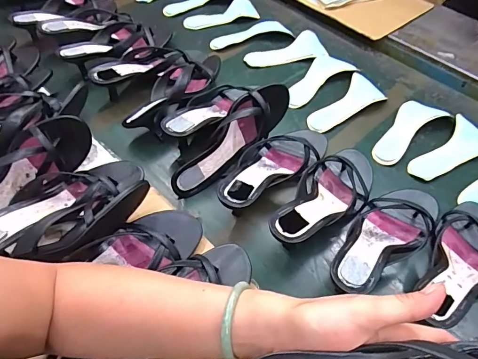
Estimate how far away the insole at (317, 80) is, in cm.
75.0
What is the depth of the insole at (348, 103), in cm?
69.8
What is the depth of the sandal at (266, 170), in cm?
58.4
